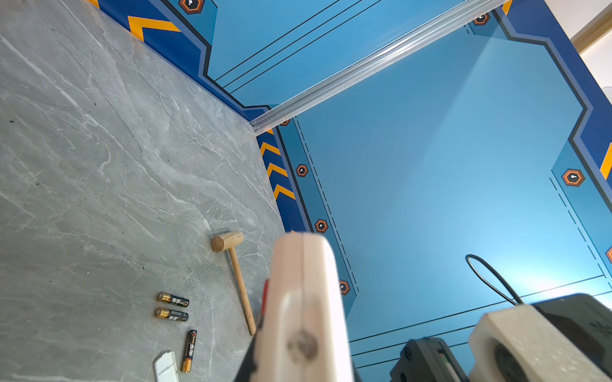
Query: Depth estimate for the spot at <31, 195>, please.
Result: 20.9 centimeters
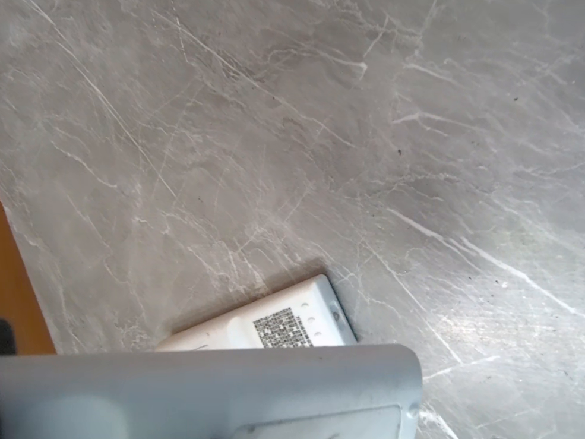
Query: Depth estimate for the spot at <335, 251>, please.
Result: 23.1 centimeters
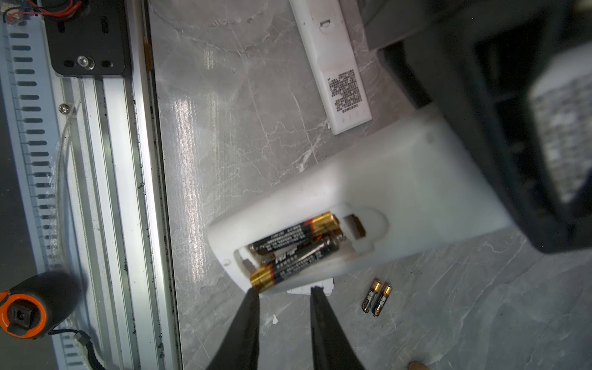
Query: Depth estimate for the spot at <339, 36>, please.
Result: 22.5 centimeters
